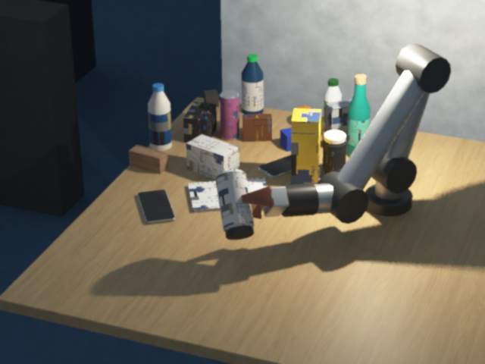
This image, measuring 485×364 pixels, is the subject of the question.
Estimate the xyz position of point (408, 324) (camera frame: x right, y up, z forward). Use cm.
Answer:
(35.4, -30.5, 250.1)

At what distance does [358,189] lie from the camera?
2.735m

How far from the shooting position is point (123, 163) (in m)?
4.848

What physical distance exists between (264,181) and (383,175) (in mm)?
347

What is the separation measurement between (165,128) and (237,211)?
1.987ft

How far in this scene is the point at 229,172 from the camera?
2.693 metres

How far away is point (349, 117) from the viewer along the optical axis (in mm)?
3120

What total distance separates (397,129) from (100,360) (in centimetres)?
140.5

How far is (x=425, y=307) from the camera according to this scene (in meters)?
2.557

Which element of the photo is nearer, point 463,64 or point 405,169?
point 405,169

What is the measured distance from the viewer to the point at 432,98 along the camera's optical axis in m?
3.499

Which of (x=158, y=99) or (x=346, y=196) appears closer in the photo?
(x=346, y=196)

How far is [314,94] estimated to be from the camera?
3639 mm

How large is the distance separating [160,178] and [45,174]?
141.9 cm

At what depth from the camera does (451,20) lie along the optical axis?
336.6cm

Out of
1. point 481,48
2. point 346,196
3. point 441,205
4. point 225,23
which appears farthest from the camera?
point 225,23

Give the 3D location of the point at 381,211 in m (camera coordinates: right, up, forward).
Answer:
(0.344, -0.074, 2.894)
